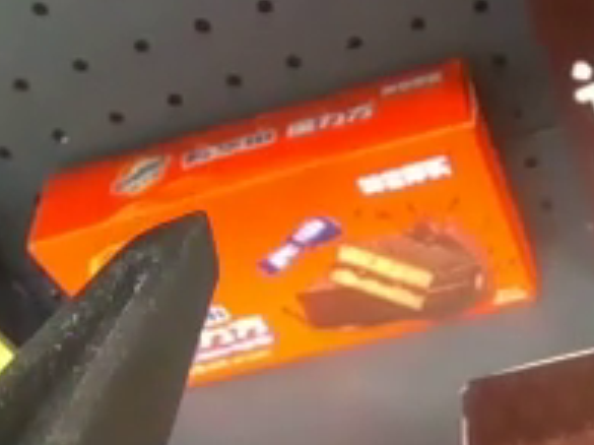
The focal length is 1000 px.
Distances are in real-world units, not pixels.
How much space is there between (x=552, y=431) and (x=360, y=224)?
21.3cm

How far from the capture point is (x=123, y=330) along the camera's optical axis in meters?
0.108

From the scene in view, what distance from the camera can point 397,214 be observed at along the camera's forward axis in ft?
1.271

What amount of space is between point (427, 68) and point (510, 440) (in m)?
0.226

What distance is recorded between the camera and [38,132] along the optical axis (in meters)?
0.429

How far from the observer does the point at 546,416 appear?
0.187m

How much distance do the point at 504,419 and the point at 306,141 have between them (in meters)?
0.204

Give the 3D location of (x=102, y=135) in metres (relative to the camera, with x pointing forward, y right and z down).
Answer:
(0.430, -0.073, -0.033)

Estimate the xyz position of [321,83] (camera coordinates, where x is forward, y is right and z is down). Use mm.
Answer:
(408, 12, -54)

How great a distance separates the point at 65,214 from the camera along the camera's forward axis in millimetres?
407

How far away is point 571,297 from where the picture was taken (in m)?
0.409

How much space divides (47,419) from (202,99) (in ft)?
1.068

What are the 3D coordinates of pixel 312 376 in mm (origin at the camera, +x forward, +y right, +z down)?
(437, 8, 66)

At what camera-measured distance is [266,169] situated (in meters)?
0.381

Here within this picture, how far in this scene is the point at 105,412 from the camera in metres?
0.101

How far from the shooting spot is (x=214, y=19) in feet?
1.288

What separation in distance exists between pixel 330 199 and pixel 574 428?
0.211 m
